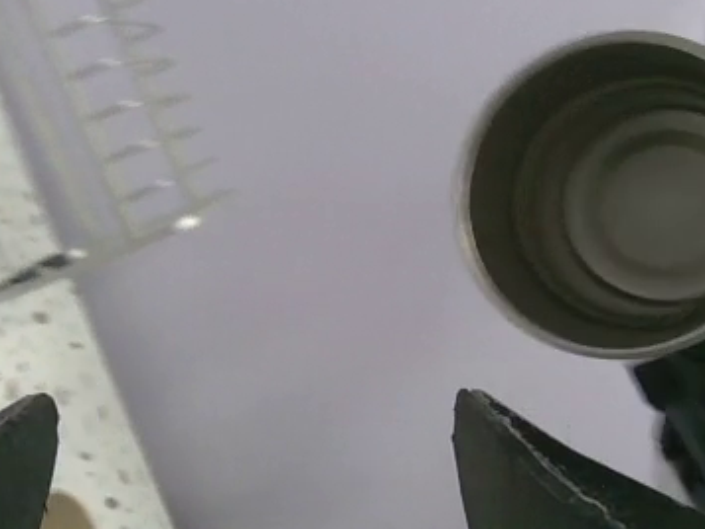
quick q: the spot at pixel (401, 87) farther from cam than the spot at pixel (694, 356)?
a: Yes b: No
a
What's the z-distance of the spot at pixel (368, 107) from the camera?
a: 43.5 centimeters b: 81.2 centimeters
b
is the camera less than 10 centimeters away from the spot at pixel (591, 306)
a: No b: Yes
a
What is the distance between the camera and the spot at pixel (397, 289)?
a: 38.2 centimeters b: 17.6 centimeters c: 83.0 centimeters d: 8.1 centimeters
c
What depth would a depth sensor at the camera report for the spot at pixel (589, 366)?
a: 135.7 centimeters b: 48.8 centimeters c: 81.4 centimeters
c
Give me the range from the camera to the spot at pixel (528, 409).
a: 82.7 centimeters b: 131.6 centimeters
a
